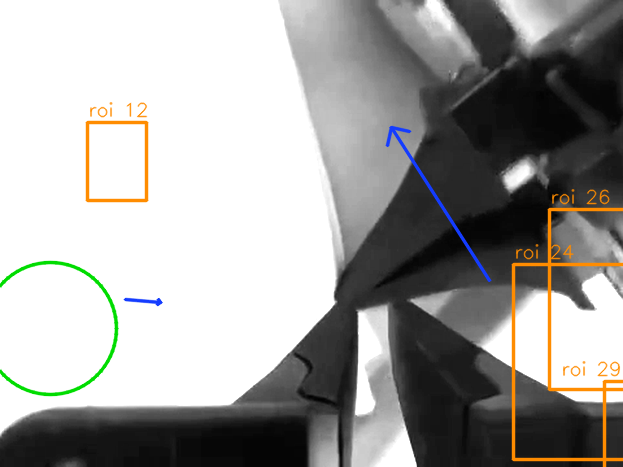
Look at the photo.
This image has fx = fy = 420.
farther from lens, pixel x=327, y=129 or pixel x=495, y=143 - pixel x=327, y=129
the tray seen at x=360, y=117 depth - 16.5 cm
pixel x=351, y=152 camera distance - 16.2 cm
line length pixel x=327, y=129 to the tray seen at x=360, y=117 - 1.6 cm
